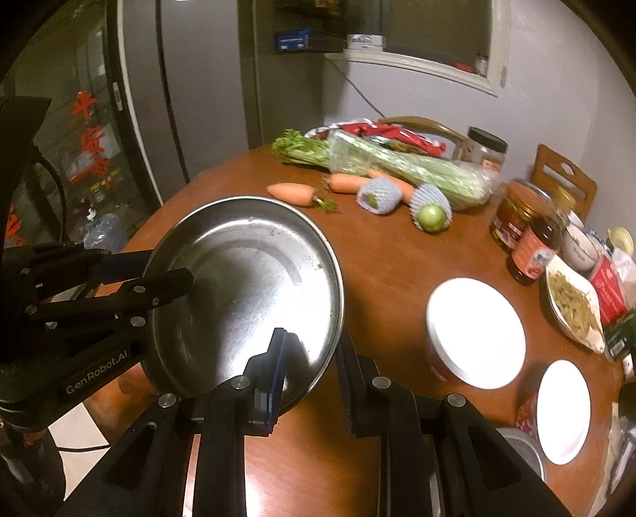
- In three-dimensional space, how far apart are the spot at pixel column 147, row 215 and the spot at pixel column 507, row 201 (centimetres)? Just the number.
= 207.1
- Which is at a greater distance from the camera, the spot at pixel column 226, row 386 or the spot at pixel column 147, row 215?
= spot at pixel column 147, row 215
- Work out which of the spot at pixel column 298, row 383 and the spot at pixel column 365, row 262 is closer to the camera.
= spot at pixel column 298, row 383
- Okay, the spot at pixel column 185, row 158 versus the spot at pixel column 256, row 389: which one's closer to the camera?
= spot at pixel column 256, row 389
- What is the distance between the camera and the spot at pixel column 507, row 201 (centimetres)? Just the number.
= 28.7
